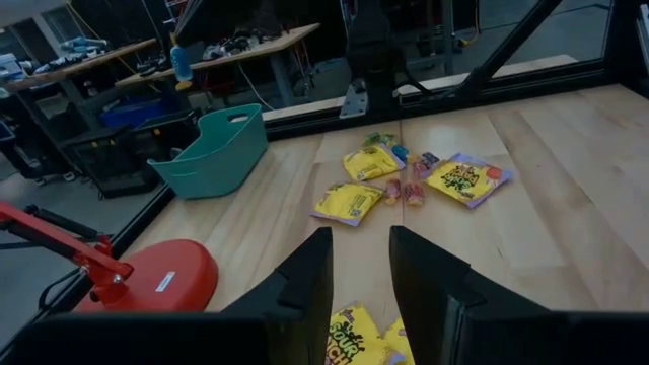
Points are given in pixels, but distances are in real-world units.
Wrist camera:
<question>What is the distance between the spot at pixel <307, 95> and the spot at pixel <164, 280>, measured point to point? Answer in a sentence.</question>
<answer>From the spot at pixel <307, 95> to the spot at pixel <164, 280> it is 3239 millimeters.</answer>
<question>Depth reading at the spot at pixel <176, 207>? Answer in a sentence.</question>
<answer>The distance between the lens and the spot at pixel <176, 207> is 533 millimeters.</answer>
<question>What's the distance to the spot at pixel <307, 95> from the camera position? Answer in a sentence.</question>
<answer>In camera coordinates, the spot at pixel <307, 95> has a depth of 3414 millimeters.</answer>
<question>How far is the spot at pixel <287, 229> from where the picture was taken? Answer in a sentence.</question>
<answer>The spot at pixel <287, 229> is at a depth of 410 millimeters.</answer>
